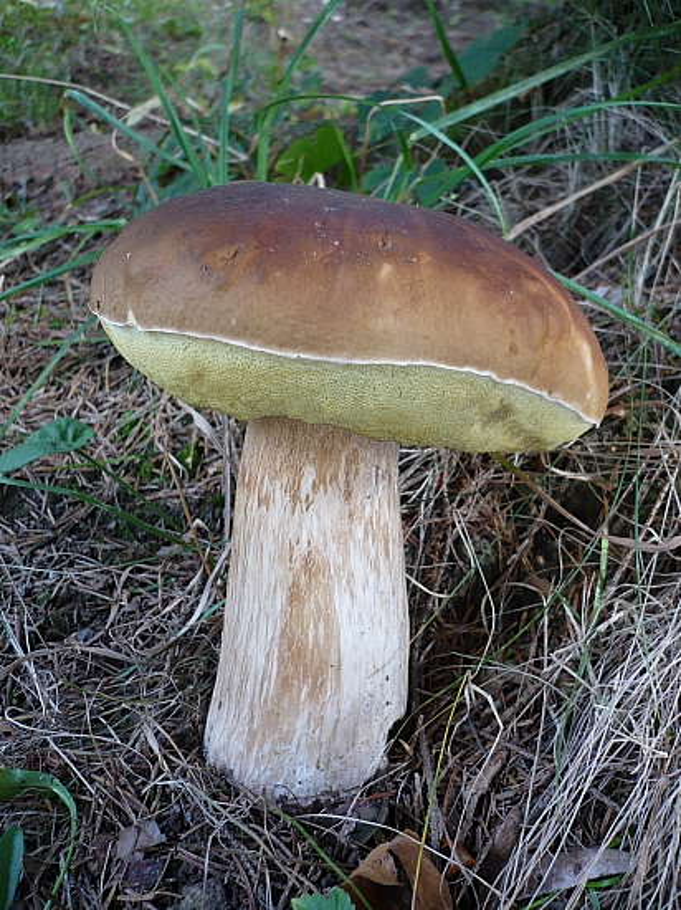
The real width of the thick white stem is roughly 59mm.
